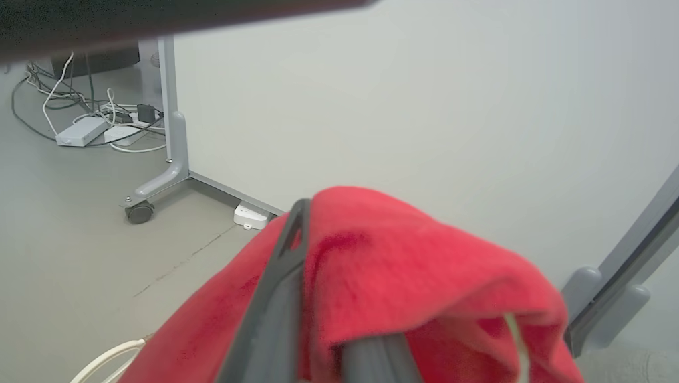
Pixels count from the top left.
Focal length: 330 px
Give the depth of the box @ 91,123 relative to the camera. Measure in m. Digits only.
=> 1.133
Give the depth of the basket handle @ 85,373 relative to the camera. Measure in m. Digits only.
=> 0.346
Give the depth of point 364,172 relative to the camera. Measure in m. Digits only.
=> 0.694
Give the depth of point 498,150 relative to the camera. Measure in m. Digits only.
=> 0.573
Give the depth of point 15,297 relative to the camera. Measure in m. Digits only.
=> 0.578
Give the depth of point 547,167 relative to the camera. Measure in m. Digits only.
=> 0.554
